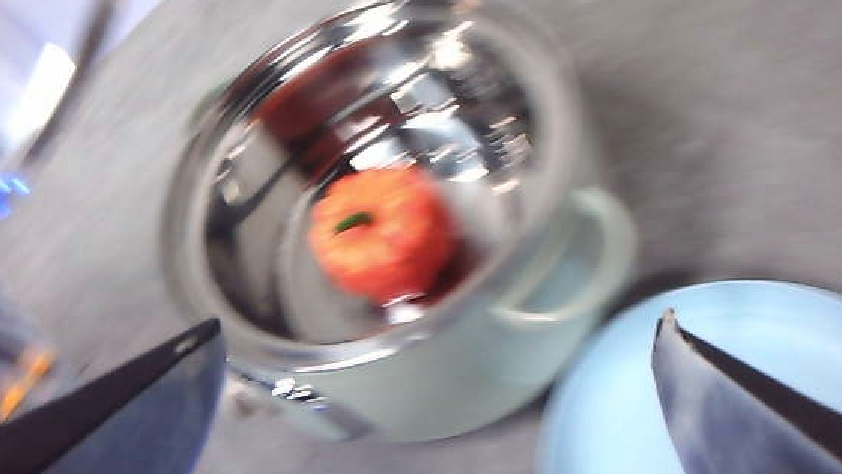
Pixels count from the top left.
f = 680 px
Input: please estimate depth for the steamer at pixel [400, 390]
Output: 31.3cm
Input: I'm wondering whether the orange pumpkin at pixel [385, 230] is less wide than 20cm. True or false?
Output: True
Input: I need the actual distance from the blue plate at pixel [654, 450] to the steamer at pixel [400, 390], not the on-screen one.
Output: 14.1cm
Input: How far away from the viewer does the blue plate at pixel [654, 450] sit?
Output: 35.2cm
